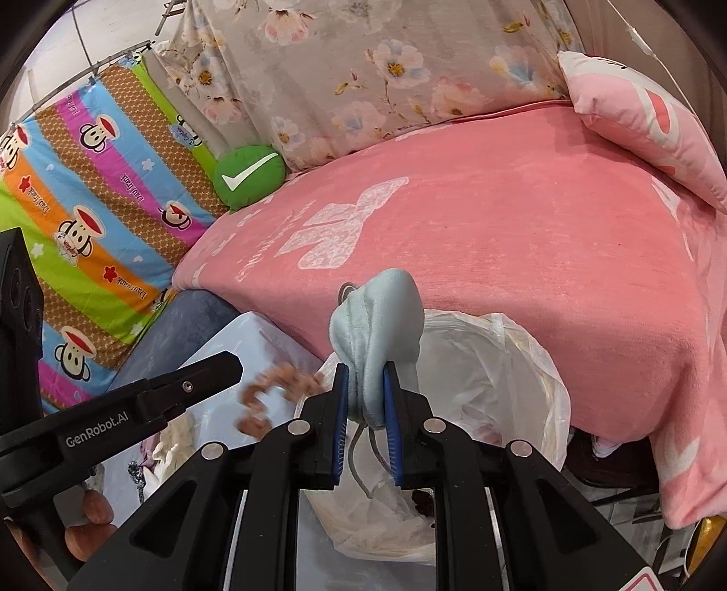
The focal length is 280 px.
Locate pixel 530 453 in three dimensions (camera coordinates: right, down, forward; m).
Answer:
(0.048, 0.042, 0.063)

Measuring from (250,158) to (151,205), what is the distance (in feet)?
1.652

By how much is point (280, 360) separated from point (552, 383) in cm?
38.6

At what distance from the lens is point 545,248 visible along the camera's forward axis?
249mm

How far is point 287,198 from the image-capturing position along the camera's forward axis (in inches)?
34.02

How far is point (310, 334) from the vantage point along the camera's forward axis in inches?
20.41

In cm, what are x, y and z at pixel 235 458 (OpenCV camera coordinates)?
(-3.8, 4.5, 6.7)

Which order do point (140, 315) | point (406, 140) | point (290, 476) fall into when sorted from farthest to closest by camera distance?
1. point (140, 315)
2. point (406, 140)
3. point (290, 476)

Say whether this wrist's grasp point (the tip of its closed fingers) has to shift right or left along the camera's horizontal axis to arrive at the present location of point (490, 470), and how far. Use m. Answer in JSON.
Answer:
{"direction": "right", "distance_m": 0.034}

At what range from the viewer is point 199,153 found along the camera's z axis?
102.2 centimetres

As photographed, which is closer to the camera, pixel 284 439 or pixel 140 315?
pixel 284 439

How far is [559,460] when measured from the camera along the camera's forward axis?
140 mm

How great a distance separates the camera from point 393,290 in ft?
0.428

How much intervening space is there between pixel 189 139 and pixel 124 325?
0.883 meters

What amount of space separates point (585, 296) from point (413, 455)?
0.229m

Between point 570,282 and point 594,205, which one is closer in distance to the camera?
point 570,282

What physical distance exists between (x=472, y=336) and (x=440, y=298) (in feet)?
0.173

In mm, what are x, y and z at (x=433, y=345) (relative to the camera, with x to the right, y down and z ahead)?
(80, 47, 324)

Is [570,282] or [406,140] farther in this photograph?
[406,140]

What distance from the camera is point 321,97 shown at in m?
0.779

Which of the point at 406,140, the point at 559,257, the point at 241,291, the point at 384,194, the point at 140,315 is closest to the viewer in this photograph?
the point at 559,257

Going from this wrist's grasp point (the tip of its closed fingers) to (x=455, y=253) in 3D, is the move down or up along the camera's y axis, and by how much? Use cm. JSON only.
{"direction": "up", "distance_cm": 9.7}

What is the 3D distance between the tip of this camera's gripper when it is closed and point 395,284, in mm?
48

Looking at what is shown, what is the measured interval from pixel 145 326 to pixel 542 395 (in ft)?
4.274

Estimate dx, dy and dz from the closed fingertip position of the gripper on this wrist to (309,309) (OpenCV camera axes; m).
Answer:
(-0.091, -0.030, 0.319)

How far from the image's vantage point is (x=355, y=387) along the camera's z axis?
4.72 inches

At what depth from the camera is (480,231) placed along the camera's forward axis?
317mm
